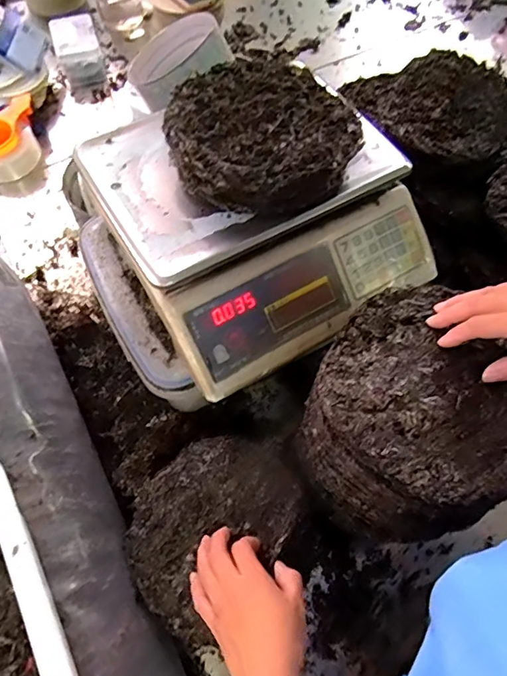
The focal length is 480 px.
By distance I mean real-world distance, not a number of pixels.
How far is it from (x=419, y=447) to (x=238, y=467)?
0.227m

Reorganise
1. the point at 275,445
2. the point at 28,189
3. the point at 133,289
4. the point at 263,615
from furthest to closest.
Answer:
the point at 28,189, the point at 275,445, the point at 133,289, the point at 263,615

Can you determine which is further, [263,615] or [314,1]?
[314,1]

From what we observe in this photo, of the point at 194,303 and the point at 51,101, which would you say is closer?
the point at 194,303

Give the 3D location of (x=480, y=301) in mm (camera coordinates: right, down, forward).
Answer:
(191, -30, 403)

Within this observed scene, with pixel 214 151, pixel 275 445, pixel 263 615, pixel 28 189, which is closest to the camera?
pixel 263 615

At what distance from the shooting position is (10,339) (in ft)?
1.995

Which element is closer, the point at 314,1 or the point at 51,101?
the point at 51,101

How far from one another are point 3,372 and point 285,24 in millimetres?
994

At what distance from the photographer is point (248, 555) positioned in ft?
1.504

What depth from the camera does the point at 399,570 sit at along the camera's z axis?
0.608m

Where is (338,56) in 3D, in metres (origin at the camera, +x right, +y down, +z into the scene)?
(0.189, -0.625, 1.065)

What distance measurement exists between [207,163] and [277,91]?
0.455ft

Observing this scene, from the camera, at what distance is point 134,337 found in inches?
22.83

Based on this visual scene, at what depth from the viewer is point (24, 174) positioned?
0.915m

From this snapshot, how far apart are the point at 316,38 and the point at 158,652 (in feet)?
3.855

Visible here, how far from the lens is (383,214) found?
559mm

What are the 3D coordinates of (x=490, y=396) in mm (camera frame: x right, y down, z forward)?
(201, 49, 407)

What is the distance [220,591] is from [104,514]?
0.167m

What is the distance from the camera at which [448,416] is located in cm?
39.6

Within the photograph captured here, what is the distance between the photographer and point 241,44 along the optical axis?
1.070 m

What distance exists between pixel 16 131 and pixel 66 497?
71.4 cm

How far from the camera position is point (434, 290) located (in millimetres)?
466
